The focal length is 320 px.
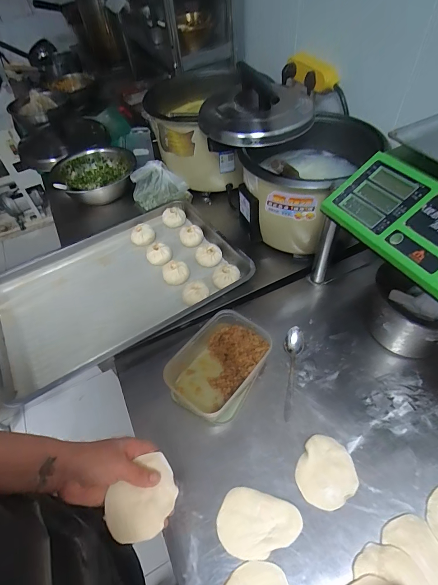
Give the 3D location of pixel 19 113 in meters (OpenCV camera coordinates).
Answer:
(-0.787, -0.706, 1.261)

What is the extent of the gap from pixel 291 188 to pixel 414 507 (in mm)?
590

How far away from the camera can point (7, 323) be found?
0.753 m

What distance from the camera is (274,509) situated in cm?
49.8

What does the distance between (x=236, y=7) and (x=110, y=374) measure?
158.0cm

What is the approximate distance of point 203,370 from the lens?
64.7 cm

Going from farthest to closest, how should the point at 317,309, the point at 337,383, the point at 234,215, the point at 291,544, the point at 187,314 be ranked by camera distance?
the point at 234,215 → the point at 317,309 → the point at 187,314 → the point at 337,383 → the point at 291,544

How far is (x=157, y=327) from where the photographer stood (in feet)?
2.262

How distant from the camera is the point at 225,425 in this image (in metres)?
0.586

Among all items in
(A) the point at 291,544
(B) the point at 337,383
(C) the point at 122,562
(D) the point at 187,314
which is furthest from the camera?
(D) the point at 187,314

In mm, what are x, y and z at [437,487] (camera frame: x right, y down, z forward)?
(345, 306, 503)

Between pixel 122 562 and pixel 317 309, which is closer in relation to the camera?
pixel 122 562

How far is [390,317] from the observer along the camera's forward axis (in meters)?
0.604

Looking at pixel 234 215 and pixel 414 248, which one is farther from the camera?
pixel 234 215

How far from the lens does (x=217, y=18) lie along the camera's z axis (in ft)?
3.846

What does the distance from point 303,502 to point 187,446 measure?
0.683 ft

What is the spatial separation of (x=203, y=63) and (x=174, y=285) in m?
0.821

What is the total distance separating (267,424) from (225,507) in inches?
5.78

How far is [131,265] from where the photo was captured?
2.848ft

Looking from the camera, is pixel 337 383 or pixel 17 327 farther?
pixel 17 327

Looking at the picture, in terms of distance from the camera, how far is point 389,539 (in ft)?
1.526

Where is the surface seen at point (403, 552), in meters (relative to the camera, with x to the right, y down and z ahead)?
(0.262, 0.368, 0.454)

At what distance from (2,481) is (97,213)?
86.5 centimetres
